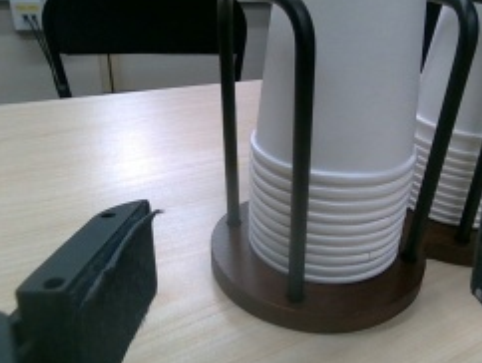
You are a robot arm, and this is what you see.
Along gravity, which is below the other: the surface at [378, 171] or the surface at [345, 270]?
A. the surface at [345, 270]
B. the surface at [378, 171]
A
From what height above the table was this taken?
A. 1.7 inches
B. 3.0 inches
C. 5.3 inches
C
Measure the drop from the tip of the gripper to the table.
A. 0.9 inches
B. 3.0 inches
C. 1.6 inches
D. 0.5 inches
B
